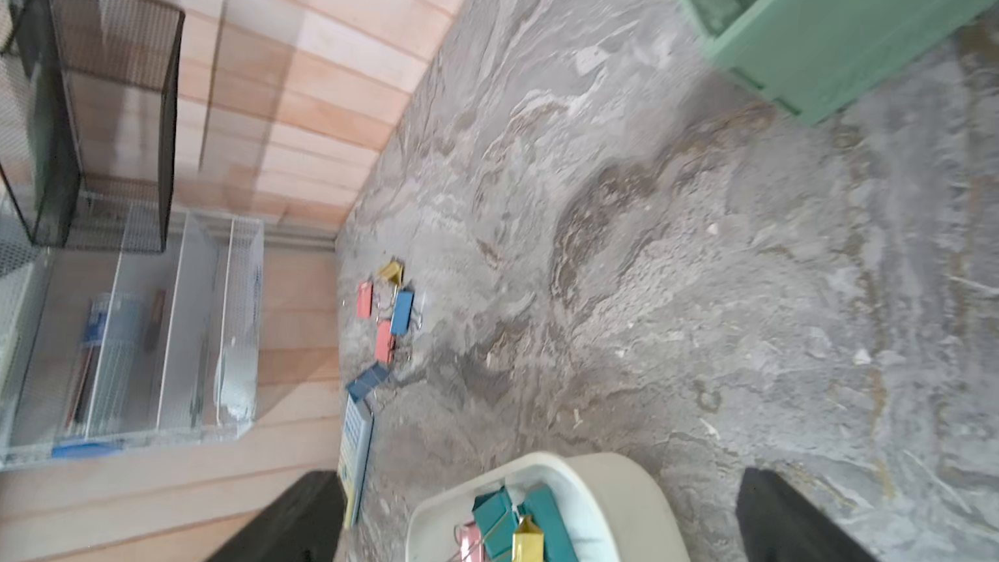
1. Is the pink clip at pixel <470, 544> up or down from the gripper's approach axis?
You'd move down.
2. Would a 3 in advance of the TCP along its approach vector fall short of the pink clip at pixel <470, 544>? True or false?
True.
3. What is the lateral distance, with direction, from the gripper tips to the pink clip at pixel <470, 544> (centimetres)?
It's 6.1 cm to the left.
